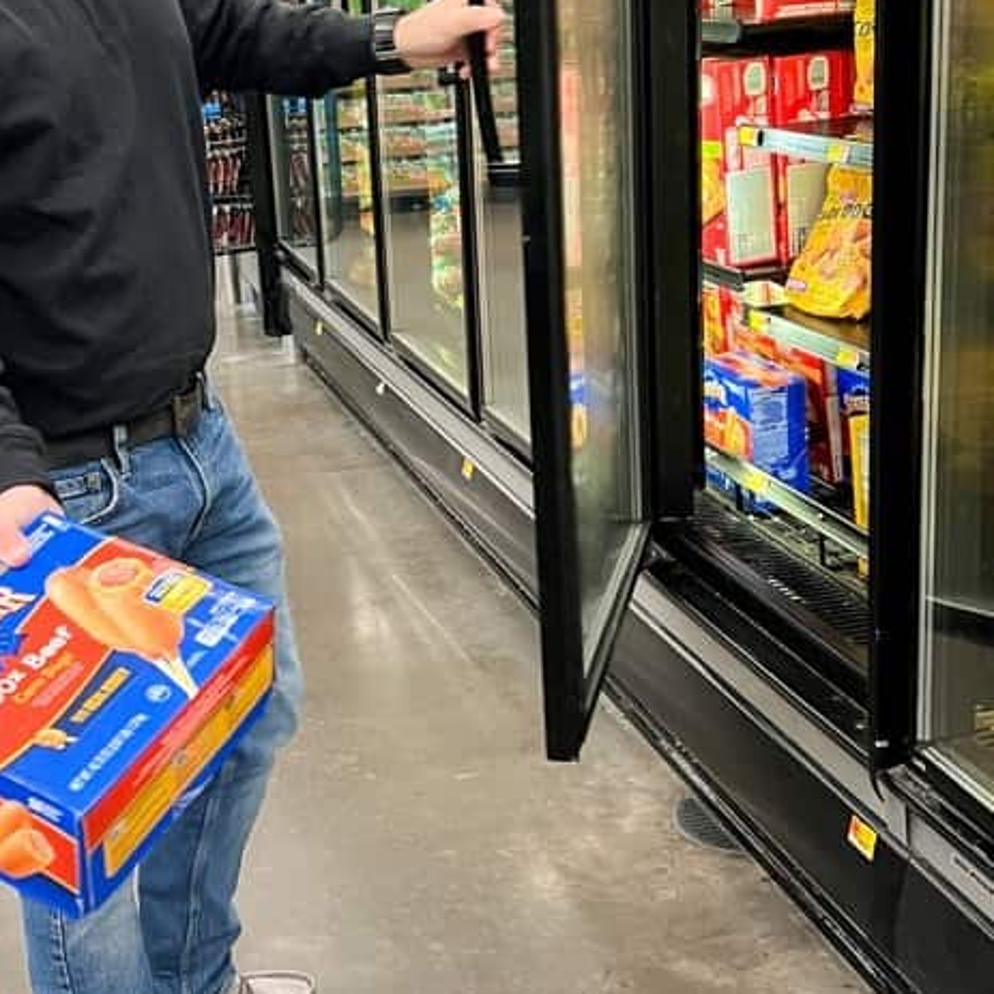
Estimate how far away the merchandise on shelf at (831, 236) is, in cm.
277.7
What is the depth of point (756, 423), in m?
2.89
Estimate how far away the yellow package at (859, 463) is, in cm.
272.7
